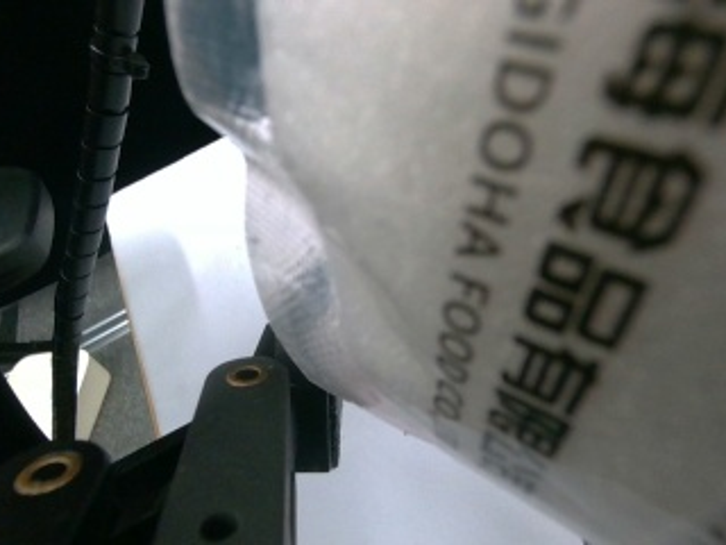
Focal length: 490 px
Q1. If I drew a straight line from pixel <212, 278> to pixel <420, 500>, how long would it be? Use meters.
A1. 0.173 meters

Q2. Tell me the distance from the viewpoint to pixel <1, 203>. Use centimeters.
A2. 23.3 centimeters

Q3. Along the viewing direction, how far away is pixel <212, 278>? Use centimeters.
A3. 29.1 centimeters

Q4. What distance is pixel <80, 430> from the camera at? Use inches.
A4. 40.1 inches

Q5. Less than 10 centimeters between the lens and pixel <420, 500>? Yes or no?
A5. no

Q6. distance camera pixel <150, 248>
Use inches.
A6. 12.6 inches

